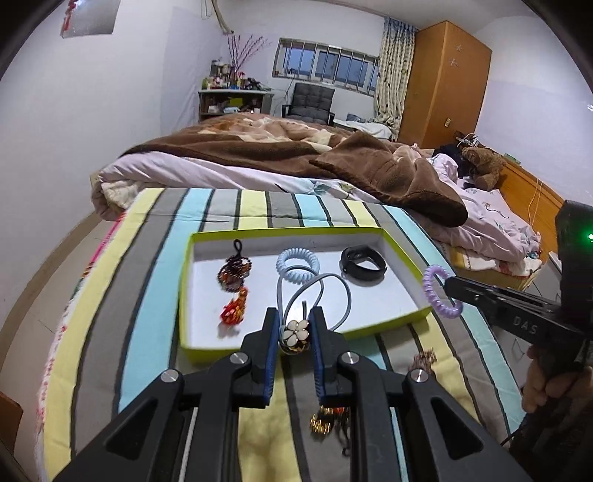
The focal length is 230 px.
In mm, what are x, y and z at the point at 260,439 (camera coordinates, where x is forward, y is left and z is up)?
(133, 25, -143)

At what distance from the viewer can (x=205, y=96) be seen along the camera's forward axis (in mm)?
1871

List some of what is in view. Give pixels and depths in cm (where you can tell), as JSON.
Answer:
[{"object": "pale blue coil hair tie", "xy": [297, 264]}, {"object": "black band", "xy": [363, 262]}, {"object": "pink sparkly clip", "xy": [421, 360], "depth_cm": 20.1}, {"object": "lime-green tray", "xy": [187, 293], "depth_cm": 20.9}, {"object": "white flower", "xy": [295, 331], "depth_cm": 11.4}, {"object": "brown blanket", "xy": [297, 156], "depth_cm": 75.0}]

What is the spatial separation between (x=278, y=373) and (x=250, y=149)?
2.277 feet

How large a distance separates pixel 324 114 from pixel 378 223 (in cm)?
224.0

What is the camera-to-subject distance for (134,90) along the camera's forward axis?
93.1 cm

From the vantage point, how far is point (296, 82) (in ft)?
6.714

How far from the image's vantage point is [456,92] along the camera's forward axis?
122.5cm

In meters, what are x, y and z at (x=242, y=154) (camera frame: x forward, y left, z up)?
(0.680, 0.164, 0.331)

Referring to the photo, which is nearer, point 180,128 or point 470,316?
point 470,316

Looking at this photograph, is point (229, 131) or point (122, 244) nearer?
point (122, 244)

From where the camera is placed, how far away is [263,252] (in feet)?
0.965

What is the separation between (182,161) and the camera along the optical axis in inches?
21.13

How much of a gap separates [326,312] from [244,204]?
0.228m

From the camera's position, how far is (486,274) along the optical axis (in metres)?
0.616

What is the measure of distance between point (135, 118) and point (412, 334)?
1817 mm

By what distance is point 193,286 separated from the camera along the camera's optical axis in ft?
0.769

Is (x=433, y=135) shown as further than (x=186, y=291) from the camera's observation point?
Yes
